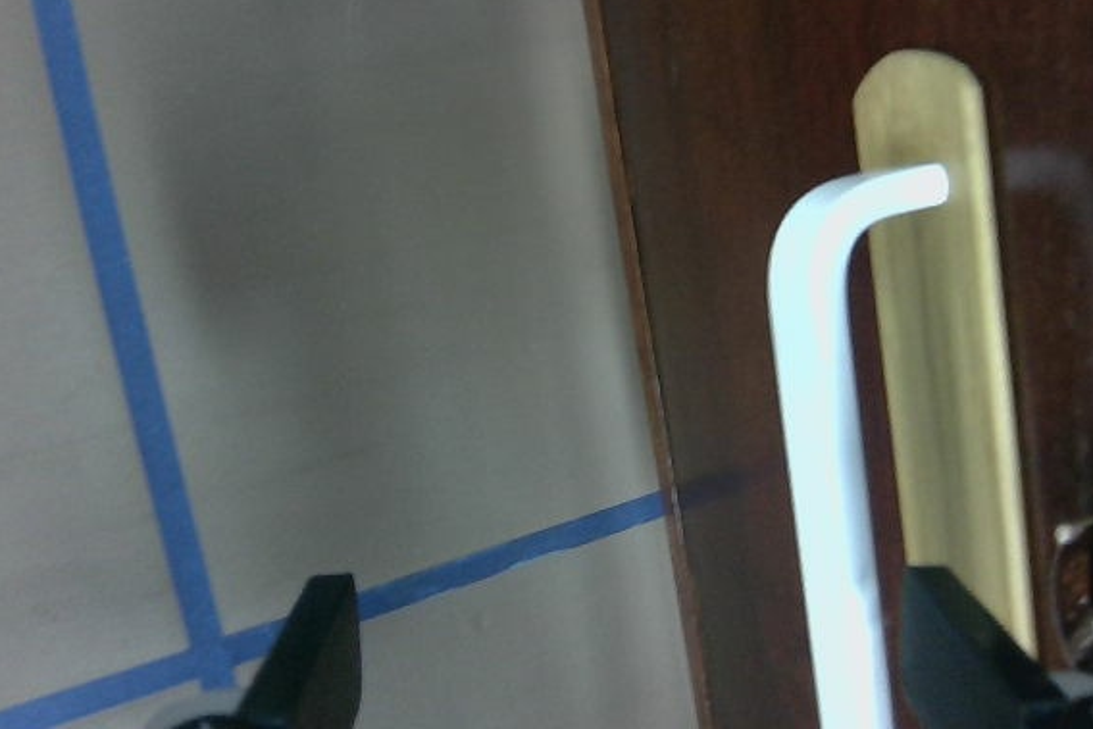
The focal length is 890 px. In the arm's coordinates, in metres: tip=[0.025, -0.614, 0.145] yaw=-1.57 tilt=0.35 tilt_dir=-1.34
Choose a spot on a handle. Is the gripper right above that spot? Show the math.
Handle: at (820, 229)
Where the gripper would land: (448, 431)
Offset right in the image ≈ 0.033 m
Offset up in the image ≈ 0.064 m
Image right, in the arm's axes = (cos(yaw), sin(yaw)) = (cos(-1.57), sin(-1.57)) = (0.001, -1.000)
Image up, in the arm's axes = (-sin(yaw), cos(yaw)) = (1.000, 0.001)
Move = offset right * image right + offset up * image up = 0.033 * (0.001, -1.000) + 0.064 * (1.000, 0.001) = (0.064, -0.033) m
Target = tip + move = (0.025, -0.614) + (0.064, -0.033) = (0.089, -0.647) m
Distance to move = sqrt(0.064^2 + (-0.033)^2) = 0.072 m
Lined up (within 0.02 m)? 0.072 >= 0.02, so no
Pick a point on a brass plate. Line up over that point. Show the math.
Brass plate: at (918, 102)
Where the gripper would land: (448, 431)
Offset right in the image ≈ 0.057 m
Offset up in the image ≈ 0.087 m
Image right, in the arm's axes = (cos(yaw), sin(yaw)) = (cos(-1.57), sin(-1.57)) = (0.001, -1.000)
Image up, in the arm's axes = (-sin(yaw), cos(yaw)) = (1.000, 0.001)
Move = offset right * image right + offset up * image up = 0.057 * (0.001, -1.000) + 0.087 * (1.000, 0.001) = (0.087, -0.057) m
Target = tip + move = (0.025, -0.614) + (0.087, -0.057) = (0.112, -0.671) m
Distance to move = sqrt(0.087^2 + (-0.057)^2) = 0.104 m
Lined up to begin with (within 0.02 m)? 0.104 >= 0.02, so no
